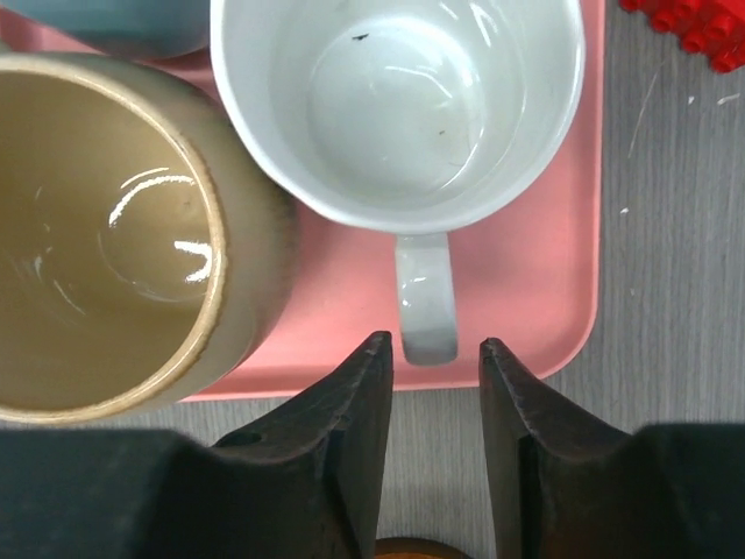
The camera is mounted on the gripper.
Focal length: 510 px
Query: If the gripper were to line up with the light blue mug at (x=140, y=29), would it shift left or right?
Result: left
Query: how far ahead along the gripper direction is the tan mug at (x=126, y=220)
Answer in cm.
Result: 4.5 centimetres
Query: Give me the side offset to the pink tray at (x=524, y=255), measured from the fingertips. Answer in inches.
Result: 1.5 inches to the right
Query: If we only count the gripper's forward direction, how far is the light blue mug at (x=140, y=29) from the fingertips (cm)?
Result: 6.0 centimetres
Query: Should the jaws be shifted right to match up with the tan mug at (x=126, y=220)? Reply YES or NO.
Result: NO
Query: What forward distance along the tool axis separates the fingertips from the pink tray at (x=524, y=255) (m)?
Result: 0.067 metres
